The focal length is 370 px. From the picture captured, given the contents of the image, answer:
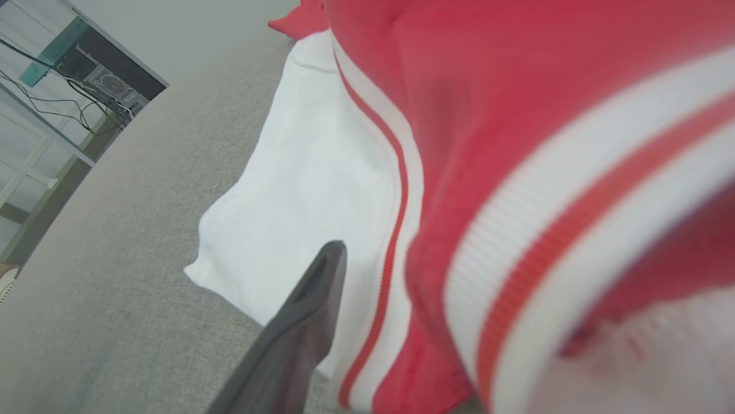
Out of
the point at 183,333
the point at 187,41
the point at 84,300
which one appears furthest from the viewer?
the point at 187,41

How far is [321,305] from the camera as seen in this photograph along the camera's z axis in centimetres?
8.4

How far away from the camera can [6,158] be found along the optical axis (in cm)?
201.2

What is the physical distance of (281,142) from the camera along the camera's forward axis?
0.570 ft

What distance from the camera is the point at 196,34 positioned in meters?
0.825

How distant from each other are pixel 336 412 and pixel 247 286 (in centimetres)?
5.9

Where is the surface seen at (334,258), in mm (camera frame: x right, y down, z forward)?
(-8, 13, 97)

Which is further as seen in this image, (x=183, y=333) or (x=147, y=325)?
(x=147, y=325)

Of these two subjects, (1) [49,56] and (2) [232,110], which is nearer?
(2) [232,110]

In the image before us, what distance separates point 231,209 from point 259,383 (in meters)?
0.113

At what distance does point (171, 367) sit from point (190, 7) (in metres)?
0.820

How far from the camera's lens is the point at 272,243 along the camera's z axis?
146 millimetres

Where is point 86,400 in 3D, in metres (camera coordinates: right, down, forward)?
(-0.127, 0.088, 0.180)

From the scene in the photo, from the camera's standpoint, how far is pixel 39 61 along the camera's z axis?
3.857 ft

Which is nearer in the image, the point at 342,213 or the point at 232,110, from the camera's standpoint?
the point at 342,213

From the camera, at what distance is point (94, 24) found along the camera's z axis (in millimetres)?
877

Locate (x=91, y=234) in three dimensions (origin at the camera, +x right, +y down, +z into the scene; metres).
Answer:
(-0.214, 0.021, 0.307)

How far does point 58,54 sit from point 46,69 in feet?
0.197

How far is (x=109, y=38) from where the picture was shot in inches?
35.63

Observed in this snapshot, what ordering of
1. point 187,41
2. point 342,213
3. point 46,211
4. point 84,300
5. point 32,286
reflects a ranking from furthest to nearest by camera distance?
point 46,211
point 187,41
point 32,286
point 84,300
point 342,213

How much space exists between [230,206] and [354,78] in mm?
82

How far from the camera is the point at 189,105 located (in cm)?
34.8

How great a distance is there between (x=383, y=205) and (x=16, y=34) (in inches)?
95.08
